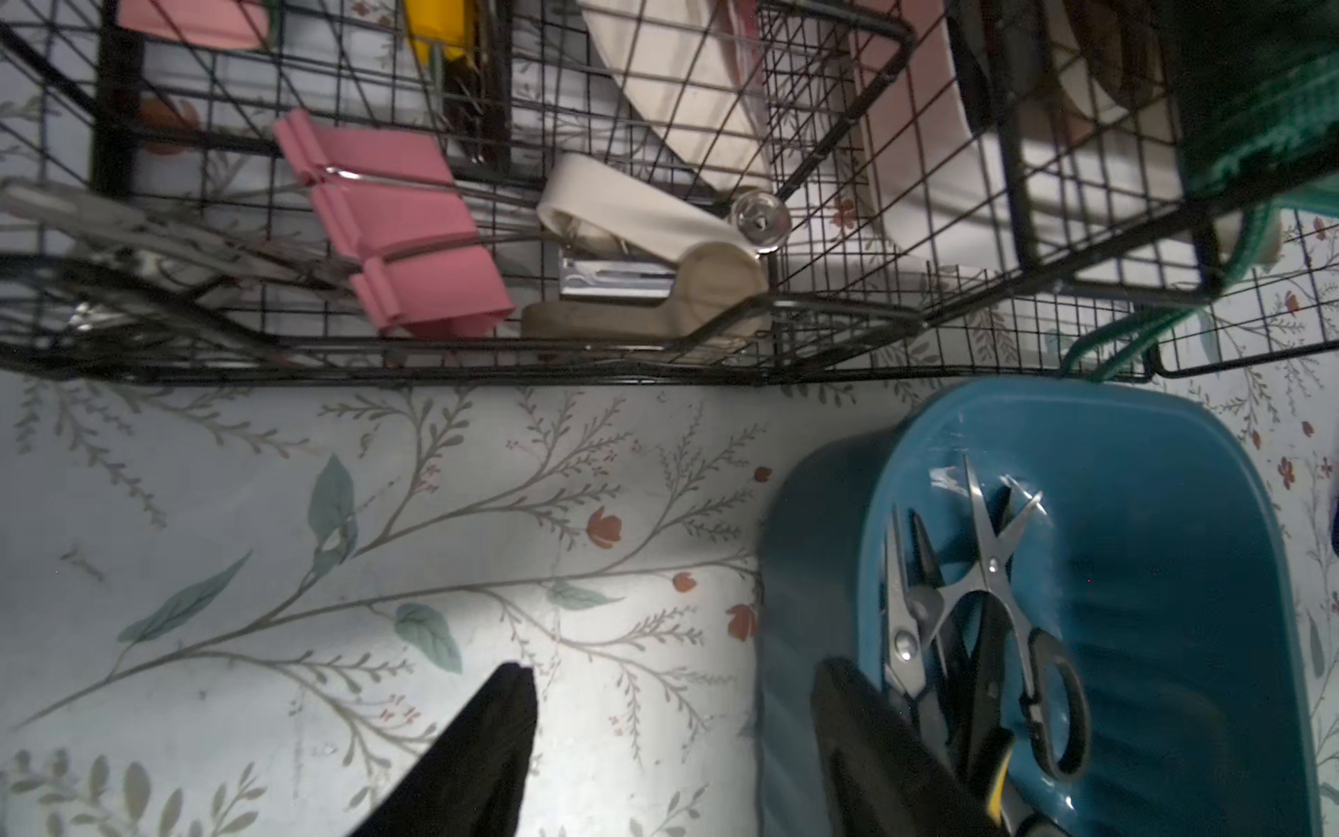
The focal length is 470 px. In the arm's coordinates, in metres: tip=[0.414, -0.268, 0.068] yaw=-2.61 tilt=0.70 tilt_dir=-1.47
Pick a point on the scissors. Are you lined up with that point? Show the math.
Scissors: at (932, 602)
Spot straight below the gripper: (613, 620)
Error right in the picture ≈ 0.111 m
Error up in the picture ≈ 0.000 m
Picture right, in the arm's axes = (cos(yaw), sin(yaw)) = (cos(-2.61), sin(-2.61)) = (-0.862, -0.507)
Picture up, in the arm's axes = (-sin(yaw), cos(yaw)) = (0.507, -0.862)
Move = error right × picture right + error up × picture up = 0.111 × (-0.862, -0.507) + 0.000 × (0.507, -0.862) = (-0.096, -0.056) m
Goal = tip + move = (0.414, -0.268) + (-0.096, -0.056) = (0.318, -0.324) m
Length of the move = √((-0.096)² + (-0.056)²) = 0.111 m
Lined up (within 0.02 m)? 0.111 ≥ 0.02, so no
